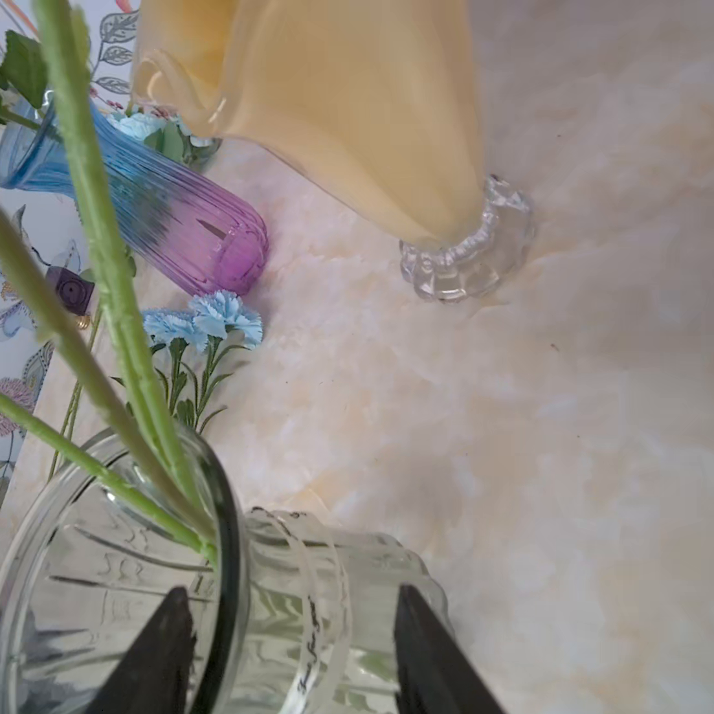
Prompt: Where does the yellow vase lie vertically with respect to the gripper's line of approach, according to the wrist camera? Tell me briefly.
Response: 10.5cm up in the tool frame.

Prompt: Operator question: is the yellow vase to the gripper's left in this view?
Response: Nope.

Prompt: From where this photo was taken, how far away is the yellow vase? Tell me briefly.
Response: 15.3cm, roughly.

